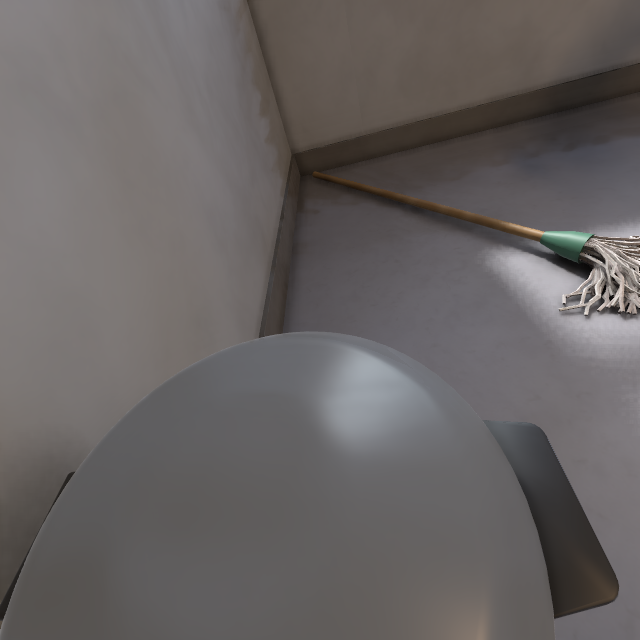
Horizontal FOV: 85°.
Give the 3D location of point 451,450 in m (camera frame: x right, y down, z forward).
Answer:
(0.057, 0.057, 0.152)

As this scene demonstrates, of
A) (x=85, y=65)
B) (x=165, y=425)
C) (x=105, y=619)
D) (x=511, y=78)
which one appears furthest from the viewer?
(x=511, y=78)

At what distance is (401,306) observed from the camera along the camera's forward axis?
0.759m

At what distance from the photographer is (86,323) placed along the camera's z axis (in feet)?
0.931

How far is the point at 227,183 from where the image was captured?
2.122 ft

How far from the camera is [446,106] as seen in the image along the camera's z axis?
1.269 metres

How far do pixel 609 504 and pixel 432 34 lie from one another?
1.346 m

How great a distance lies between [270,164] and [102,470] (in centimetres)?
97.9

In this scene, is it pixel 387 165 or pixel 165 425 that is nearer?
pixel 165 425

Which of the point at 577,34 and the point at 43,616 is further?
the point at 577,34

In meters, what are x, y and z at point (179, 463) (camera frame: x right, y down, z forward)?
(-0.066, 0.068, 0.165)

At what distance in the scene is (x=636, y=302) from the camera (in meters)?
0.603

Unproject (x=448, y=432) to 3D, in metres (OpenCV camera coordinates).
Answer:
(0.059, 0.051, 0.159)

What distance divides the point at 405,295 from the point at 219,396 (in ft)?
2.117

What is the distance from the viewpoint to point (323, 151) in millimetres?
1367

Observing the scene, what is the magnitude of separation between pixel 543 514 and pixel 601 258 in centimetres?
71.7

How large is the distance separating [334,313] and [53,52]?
600 millimetres

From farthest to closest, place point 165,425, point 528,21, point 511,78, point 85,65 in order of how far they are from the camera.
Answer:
point 511,78, point 528,21, point 85,65, point 165,425

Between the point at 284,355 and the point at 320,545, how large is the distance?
0.349ft

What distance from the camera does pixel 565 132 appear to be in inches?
45.09

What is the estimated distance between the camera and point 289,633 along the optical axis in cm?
11.3

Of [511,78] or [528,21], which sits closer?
[528,21]

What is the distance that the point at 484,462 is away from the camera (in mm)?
151
